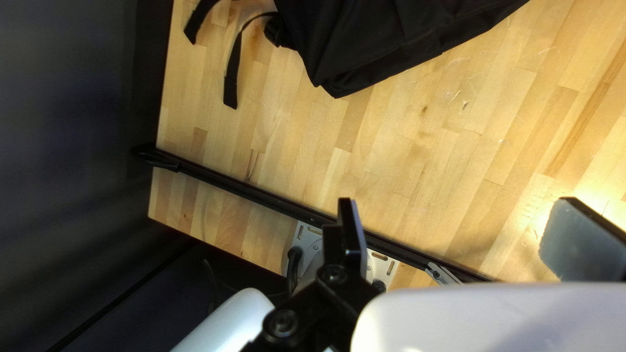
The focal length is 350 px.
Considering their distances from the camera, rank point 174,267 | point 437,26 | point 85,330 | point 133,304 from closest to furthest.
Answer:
point 437,26
point 85,330
point 133,304
point 174,267

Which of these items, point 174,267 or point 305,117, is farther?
point 174,267

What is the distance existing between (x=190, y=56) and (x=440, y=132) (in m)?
0.43

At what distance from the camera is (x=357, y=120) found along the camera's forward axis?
53.8 cm

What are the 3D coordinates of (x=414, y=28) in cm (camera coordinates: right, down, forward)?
(12.0, -17.8, 39.4)

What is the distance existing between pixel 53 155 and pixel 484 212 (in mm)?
756

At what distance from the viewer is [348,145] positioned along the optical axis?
1.816ft

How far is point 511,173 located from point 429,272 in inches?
7.61

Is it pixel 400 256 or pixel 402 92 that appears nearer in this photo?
pixel 402 92

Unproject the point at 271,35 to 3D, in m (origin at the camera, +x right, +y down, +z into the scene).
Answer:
(-0.058, -0.216, 0.499)

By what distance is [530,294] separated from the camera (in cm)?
7.6

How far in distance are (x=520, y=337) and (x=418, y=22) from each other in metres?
0.40

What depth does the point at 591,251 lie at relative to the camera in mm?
125

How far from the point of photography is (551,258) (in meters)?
0.15

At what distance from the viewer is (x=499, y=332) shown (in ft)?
0.22

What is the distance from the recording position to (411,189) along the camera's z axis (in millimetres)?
543

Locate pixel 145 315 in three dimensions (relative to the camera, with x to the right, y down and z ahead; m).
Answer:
(-0.433, 0.347, 0.899)

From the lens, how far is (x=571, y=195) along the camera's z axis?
479mm

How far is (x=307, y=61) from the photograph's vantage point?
0.45 meters

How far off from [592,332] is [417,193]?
489 mm

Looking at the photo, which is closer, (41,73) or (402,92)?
(402,92)

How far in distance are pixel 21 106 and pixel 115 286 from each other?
1.784ft

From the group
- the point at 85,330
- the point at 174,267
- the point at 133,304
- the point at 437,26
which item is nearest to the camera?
the point at 437,26
